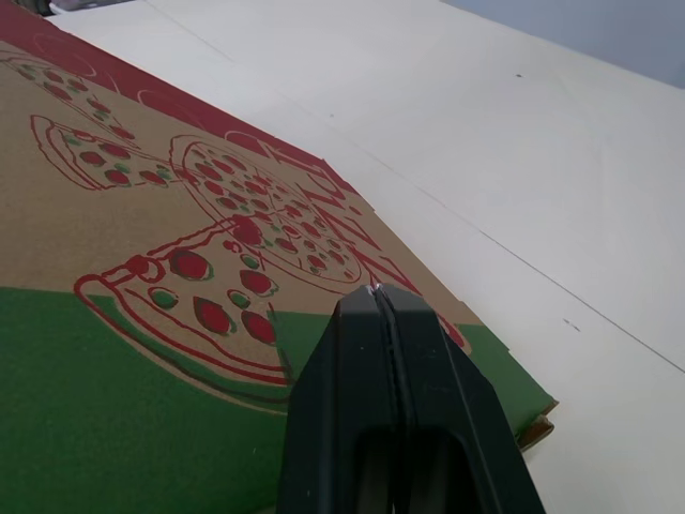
**Distance of the spot at pixel 338,277 from the lens? No need to be exact.**
Estimated at 15 cm.

**Range to the spot at pixel 188,312? No need to be exact.**
Close to 9 cm.

**Depth reading at the spot at pixel 484,387? No need to be exact.**
7 cm, roughly.

**Estimate the camera's range to the spot at pixel 79,369. No need to be exact.**
7 cm.

**From the camera's point of view, which is nearer: the spot at pixel 278,336 or the spot at pixel 409,357?**
The spot at pixel 409,357 is nearer.

**In this picture, how far from the camera is the spot at pixel 573,274? No need to be exact.**
It's about 29 cm away.

